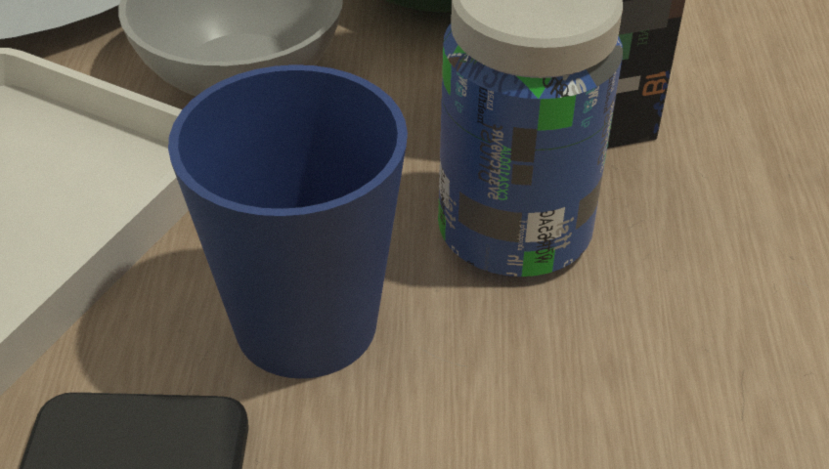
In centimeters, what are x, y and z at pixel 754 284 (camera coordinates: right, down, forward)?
(12.9, 1.9, 41.7)

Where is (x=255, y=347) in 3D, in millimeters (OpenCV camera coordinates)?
(-54, 38, 376)

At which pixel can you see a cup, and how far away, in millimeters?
(301,256), 329 millimeters

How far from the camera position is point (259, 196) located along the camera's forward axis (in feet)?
1.28

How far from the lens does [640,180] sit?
45.9 cm

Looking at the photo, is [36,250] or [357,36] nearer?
[36,250]

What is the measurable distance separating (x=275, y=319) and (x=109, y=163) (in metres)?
0.14

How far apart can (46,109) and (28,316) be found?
14.1 centimetres

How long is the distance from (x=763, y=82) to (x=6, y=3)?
0.37 metres

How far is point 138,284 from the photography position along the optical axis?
41.5 centimetres

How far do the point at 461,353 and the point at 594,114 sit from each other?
9.6cm

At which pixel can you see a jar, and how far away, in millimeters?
(525, 129), 362 millimeters

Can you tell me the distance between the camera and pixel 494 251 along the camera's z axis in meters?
0.40

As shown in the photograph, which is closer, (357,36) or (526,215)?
(526,215)

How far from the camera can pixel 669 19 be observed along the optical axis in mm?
433

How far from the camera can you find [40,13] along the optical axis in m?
0.53

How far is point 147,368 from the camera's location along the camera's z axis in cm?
38.6

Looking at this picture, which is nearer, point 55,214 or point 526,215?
point 526,215

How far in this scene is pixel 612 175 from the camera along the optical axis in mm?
461
